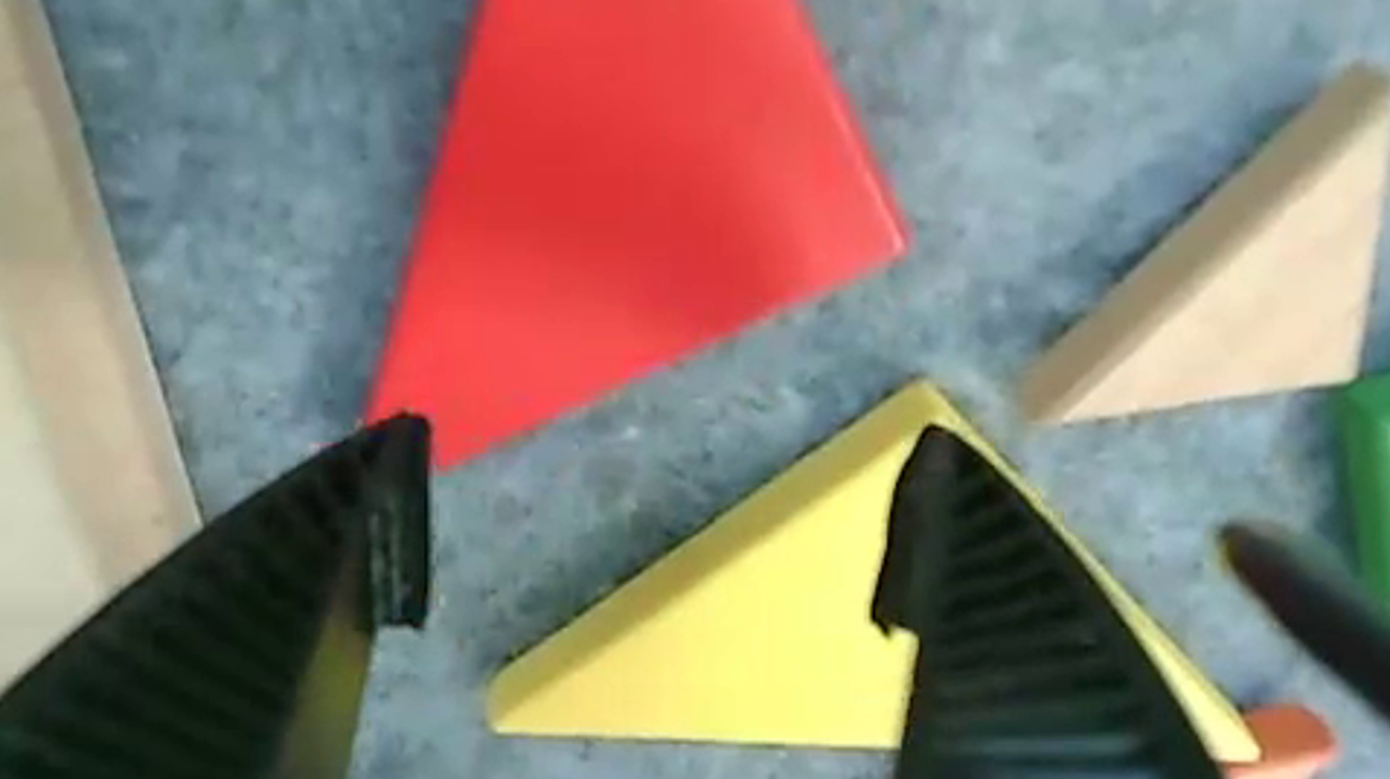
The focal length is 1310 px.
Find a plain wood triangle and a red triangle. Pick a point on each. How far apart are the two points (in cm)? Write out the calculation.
Plain wood triangle: at (1240, 292), depth ~ 13.4 cm
Red triangle: at (644, 94), depth ~ 13.0 cm
Gap across the image ~ 6.4 cm
Depth gap = 13.4 - 13.0 = 0.4 cm
Total distance = sqrt(gap across the image**2 + depth gap**2) = sqrt(6.4**2 + 0.4**2) = 6.4 cm
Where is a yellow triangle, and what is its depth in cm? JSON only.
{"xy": [833, 632], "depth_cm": 15.5}
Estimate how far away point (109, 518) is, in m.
0.150
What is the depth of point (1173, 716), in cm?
8.4
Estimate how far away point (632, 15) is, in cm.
12.6
